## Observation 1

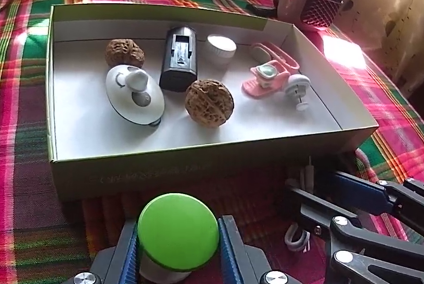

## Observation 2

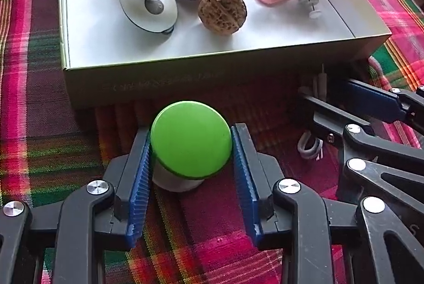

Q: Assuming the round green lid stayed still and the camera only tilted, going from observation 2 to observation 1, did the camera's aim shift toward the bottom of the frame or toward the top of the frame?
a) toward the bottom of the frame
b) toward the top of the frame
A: b)
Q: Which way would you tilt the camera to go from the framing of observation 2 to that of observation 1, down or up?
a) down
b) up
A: b)
